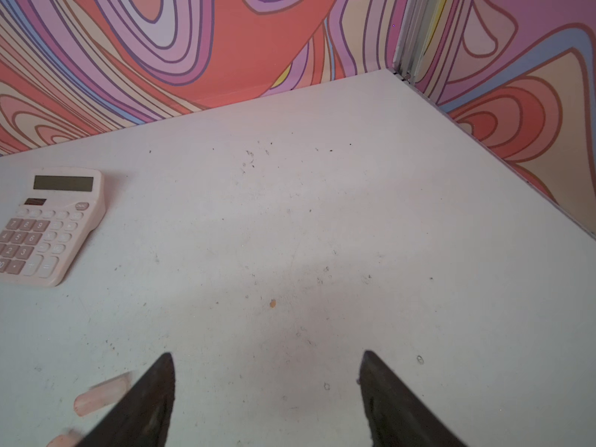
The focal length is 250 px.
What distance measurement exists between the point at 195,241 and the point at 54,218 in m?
0.18

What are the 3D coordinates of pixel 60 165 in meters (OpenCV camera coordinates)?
(-0.402, -0.092, 0.370)

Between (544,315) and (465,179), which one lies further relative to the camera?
(465,179)

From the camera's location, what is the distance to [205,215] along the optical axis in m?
0.30

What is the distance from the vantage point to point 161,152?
1.263 feet

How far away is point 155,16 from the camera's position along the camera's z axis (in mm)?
373

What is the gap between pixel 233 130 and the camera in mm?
415

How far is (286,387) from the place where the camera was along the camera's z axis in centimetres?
20.1

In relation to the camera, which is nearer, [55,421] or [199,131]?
[55,421]

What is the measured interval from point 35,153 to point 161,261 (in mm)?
385

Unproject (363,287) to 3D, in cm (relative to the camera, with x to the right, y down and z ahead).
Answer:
(6.1, 5.7, 25.2)

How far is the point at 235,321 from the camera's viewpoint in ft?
0.76

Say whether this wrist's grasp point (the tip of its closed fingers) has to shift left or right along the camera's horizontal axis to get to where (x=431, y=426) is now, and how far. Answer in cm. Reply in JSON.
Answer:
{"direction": "right", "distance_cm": 4.6}

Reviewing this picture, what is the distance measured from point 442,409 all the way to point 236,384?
0.505ft

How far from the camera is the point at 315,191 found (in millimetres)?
327

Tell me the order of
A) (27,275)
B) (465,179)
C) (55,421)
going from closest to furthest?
(55,421)
(27,275)
(465,179)

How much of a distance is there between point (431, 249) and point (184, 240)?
0.27 m

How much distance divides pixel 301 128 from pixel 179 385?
35.8cm

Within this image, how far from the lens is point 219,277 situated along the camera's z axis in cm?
25.6

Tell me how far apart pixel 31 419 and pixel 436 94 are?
0.70m

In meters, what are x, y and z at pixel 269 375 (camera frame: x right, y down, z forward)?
(-0.025, 0.118, 0.205)

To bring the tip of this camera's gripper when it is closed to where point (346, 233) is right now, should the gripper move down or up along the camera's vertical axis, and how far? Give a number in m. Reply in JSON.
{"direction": "up", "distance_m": 0.040}

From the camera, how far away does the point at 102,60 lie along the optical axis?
15.16 inches

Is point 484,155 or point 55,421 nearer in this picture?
point 55,421

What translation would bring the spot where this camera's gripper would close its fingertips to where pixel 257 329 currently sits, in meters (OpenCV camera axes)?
(-0.024, 0.041, 0.133)

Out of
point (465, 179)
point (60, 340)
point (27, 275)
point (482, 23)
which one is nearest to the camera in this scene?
point (60, 340)

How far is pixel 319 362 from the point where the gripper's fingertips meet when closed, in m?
0.14
